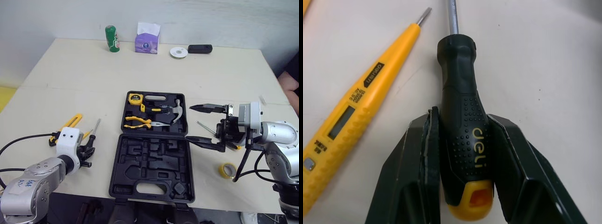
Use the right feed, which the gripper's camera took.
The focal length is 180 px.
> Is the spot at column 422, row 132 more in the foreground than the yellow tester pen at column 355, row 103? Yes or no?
yes
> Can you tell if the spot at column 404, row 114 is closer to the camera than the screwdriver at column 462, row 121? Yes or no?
no
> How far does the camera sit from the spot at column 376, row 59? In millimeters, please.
106 millimeters
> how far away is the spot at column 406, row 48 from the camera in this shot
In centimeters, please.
10.9 centimeters
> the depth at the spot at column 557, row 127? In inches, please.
4.1 inches
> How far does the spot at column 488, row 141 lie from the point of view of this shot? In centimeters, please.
7.8 centimeters
